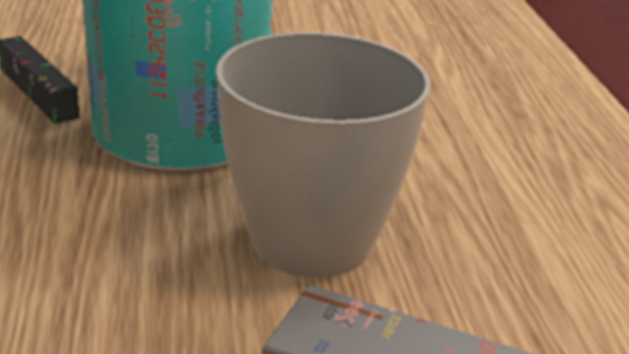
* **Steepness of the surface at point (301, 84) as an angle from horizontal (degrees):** 82
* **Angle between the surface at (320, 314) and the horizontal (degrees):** 0
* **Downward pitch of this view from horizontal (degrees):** 31
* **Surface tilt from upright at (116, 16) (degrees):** 0
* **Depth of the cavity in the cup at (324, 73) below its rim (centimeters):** 6
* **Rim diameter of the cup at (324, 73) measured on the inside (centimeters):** 7
